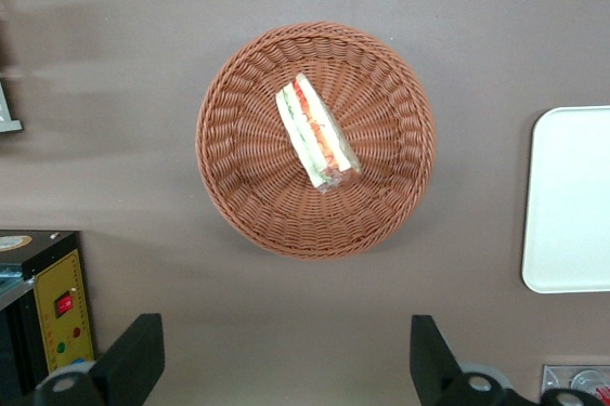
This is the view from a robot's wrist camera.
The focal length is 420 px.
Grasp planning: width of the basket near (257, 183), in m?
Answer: 0.291 m.
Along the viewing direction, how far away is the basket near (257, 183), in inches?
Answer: 22.5 in.
